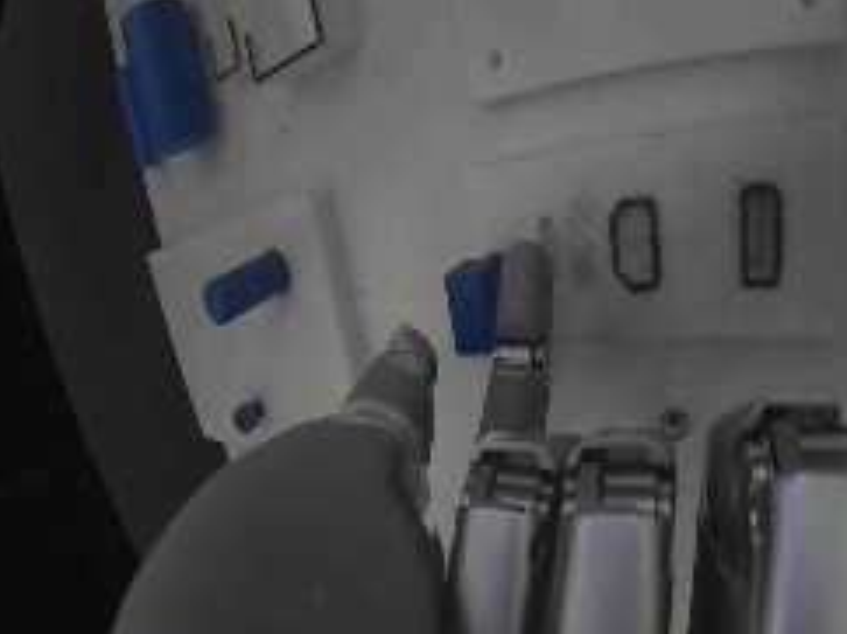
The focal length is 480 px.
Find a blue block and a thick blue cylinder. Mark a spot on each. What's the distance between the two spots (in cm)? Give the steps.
Blue block: pixel (166, 96), depth: about 19.0 cm
Thick blue cylinder: pixel (264, 278), depth: about 19.6 cm
Offset in the image plane: about 8.9 cm
Depth offset = 19.6 - 19.0 = 0.6 cm
Total distance = sqrt(offset in the image plane^2 + depth offset^2) = sqrt(8.9^2 + 0.6^2) = 8.9 cm
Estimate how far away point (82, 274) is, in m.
0.385
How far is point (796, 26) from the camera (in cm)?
8.6
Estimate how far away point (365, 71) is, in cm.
16.5
